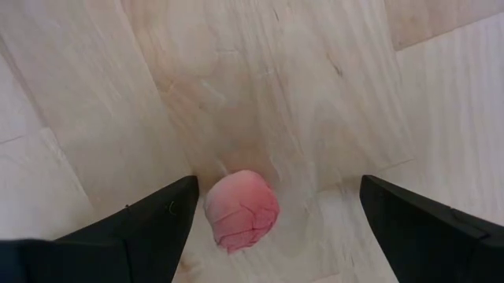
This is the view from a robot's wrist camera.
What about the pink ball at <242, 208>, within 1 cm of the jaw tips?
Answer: No.
